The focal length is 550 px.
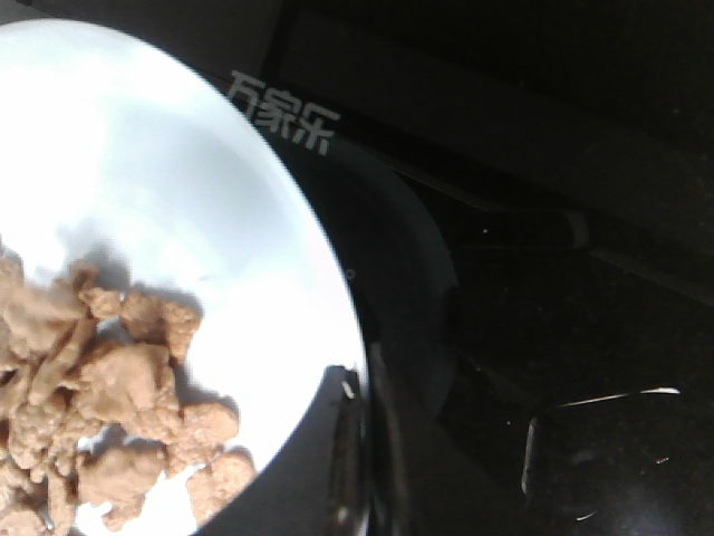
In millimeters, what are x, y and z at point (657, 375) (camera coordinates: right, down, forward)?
(89, 35, 162)

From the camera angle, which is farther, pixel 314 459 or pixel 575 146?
pixel 575 146

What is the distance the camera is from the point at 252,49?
0.624 ft

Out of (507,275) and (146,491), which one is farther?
(507,275)

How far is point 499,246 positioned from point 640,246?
4.0 centimetres

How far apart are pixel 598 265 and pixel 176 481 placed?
133 millimetres

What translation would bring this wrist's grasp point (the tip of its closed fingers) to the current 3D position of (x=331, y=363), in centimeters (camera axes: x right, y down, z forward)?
(-0.8, -0.7, 0.7)

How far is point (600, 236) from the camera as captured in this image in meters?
0.17

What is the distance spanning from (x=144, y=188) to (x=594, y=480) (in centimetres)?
15.5

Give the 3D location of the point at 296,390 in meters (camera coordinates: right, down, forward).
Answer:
(-0.014, 0.033, 0.133)

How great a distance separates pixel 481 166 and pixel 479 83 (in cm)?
2.6

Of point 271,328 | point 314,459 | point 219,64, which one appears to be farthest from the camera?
point 219,64

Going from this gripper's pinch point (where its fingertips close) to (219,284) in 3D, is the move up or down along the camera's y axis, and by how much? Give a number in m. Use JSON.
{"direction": "up", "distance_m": 0.024}

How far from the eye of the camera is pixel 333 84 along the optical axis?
183 millimetres

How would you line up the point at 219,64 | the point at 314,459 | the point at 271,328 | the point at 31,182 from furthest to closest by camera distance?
1. the point at 219,64
2. the point at 31,182
3. the point at 271,328
4. the point at 314,459

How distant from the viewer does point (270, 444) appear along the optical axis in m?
0.14

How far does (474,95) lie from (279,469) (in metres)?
0.13

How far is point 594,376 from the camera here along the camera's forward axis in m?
0.17

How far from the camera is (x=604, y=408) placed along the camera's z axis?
0.544 ft

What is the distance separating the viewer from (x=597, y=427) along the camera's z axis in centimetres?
16.7

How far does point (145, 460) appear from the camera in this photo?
0.463 feet

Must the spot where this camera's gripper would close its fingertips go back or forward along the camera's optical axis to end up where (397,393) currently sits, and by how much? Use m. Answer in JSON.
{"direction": "back", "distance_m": 0.020}

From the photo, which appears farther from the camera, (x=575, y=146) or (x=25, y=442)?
(x=575, y=146)

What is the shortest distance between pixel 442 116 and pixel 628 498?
0.13 m

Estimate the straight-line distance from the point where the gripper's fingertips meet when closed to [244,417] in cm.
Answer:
3.8

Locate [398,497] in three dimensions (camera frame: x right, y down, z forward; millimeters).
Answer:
(6, 30, 68)

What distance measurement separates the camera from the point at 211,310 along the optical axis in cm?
14.2
